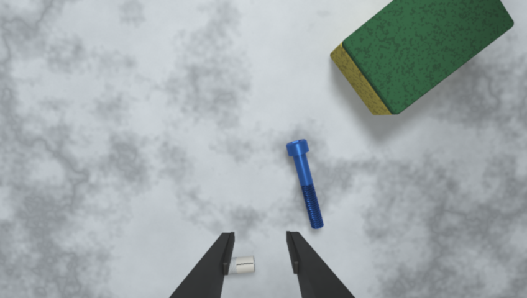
Vertically, in the tool's frame, how far is it from the tool tip's line to the battery seen at <242, 265>? -> Down by 6.2 centimeters.
How far is the sponge seen at <416, 48> from the end effector fingertips? -> ~17.0 centimeters.
Aligning with the bolt seen at <306, 180>. Lateral correction? Vertical correction? -> Right by 4.0 centimeters, then up by 1.6 centimeters.
